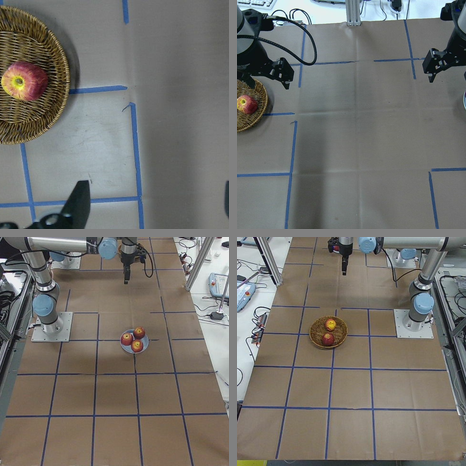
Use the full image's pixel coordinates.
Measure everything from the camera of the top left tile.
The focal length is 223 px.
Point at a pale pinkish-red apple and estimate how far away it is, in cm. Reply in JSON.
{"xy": [24, 80], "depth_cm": 37.4}
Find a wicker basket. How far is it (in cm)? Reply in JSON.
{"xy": [9, 121], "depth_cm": 45.3}
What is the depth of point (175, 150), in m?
0.461
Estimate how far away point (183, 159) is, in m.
0.464
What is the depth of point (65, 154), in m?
0.469
